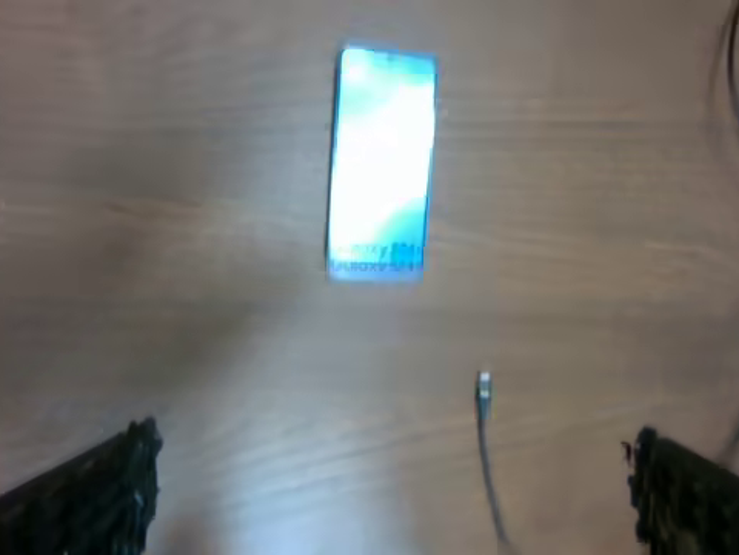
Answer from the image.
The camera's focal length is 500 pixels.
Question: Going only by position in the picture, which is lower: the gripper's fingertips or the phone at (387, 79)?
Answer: The gripper's fingertips.

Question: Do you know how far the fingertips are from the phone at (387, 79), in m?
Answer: About 0.325 metres.

